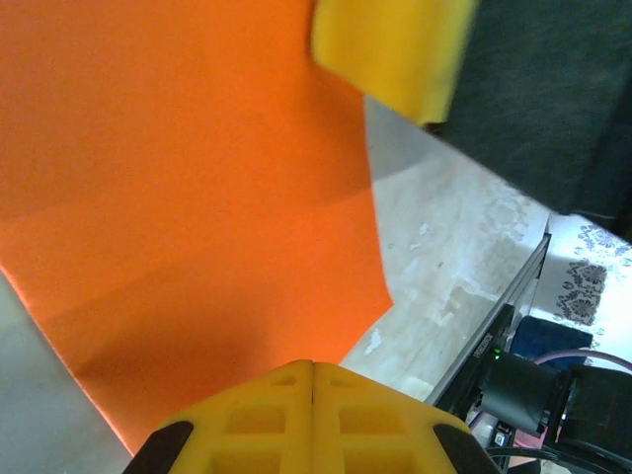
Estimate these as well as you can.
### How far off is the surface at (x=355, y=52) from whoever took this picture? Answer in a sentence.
The distance from the camera to the surface at (x=355, y=52) is 0.082 m.

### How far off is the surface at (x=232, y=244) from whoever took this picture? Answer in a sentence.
The distance from the camera to the surface at (x=232, y=244) is 0.092 m.

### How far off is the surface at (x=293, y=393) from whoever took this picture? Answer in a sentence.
The distance from the camera to the surface at (x=293, y=393) is 0.075 m.

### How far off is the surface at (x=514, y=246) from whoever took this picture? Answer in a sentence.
The distance from the camera to the surface at (x=514, y=246) is 0.384 m.

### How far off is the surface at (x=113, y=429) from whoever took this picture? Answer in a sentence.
The distance from the camera to the surface at (x=113, y=429) is 0.080 m.

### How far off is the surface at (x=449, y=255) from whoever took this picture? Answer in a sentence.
The distance from the camera to the surface at (x=449, y=255) is 0.224 m.

